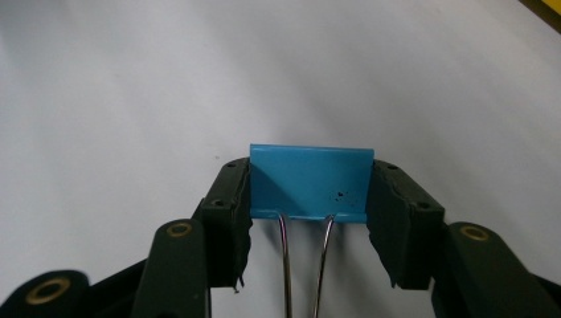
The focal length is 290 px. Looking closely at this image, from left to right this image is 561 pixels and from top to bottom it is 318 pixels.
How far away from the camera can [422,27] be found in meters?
0.134

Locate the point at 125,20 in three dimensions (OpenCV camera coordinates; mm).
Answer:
(-86, -77, 158)

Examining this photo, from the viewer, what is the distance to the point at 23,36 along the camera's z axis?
0.536 feet

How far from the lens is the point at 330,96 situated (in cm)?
13.0

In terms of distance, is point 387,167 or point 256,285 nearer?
point 387,167

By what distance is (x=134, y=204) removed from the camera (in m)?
0.127

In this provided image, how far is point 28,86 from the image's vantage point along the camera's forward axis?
6.03 inches

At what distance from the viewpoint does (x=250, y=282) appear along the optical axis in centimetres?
11.3

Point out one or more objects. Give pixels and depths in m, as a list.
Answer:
- blue binder clip (307, 179): 0.091 m

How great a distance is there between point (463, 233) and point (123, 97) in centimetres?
15.2

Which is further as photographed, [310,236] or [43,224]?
[43,224]

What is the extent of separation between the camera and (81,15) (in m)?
0.163

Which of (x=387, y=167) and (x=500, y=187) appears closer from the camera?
(x=387, y=167)

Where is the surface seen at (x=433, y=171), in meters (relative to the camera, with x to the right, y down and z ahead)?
(0.062, 0.005, 0.116)

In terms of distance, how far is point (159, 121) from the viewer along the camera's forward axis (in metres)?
0.138

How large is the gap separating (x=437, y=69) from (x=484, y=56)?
2.1 cm

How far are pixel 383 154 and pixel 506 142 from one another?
49 millimetres

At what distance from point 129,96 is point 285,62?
0.262ft
